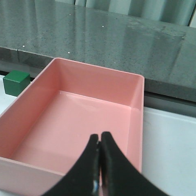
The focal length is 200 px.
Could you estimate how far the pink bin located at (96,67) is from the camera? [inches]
20.3
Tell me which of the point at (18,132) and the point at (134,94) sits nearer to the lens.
point at (18,132)
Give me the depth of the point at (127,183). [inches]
2.7
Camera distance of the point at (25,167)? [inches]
10.8
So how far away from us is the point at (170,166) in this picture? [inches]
16.9
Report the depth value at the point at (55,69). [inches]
20.6
